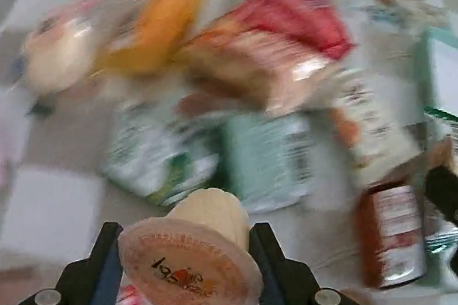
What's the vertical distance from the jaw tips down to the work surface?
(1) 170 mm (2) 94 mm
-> 2
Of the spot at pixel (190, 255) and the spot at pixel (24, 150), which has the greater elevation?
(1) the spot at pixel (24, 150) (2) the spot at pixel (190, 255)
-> 2
